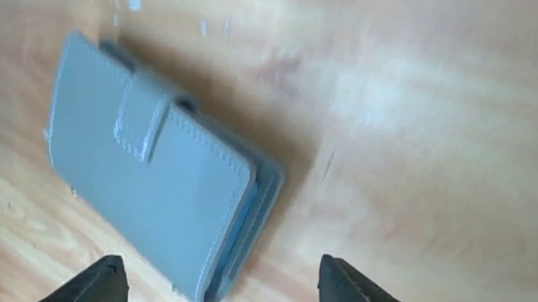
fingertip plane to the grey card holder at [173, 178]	0.051 m
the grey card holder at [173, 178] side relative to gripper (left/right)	left
